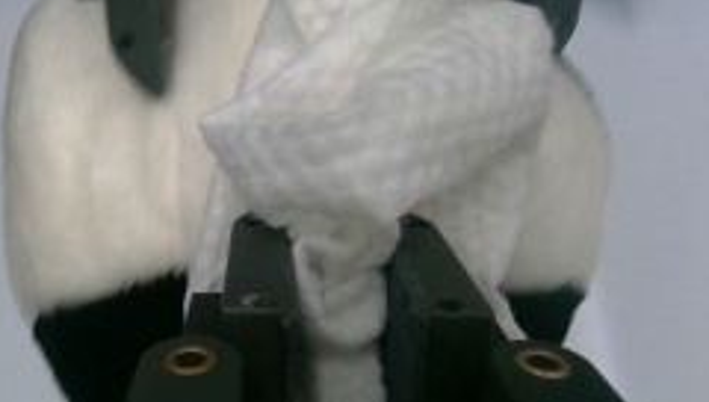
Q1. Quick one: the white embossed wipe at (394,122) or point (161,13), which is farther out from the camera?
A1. My answer is point (161,13).

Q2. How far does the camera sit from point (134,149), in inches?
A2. About 4.8 in from the camera.

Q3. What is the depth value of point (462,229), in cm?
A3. Estimated at 10.6 cm.

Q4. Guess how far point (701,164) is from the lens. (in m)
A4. It's 0.292 m away.

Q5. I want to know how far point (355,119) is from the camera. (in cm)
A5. 8.6 cm.

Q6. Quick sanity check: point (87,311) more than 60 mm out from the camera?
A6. Yes

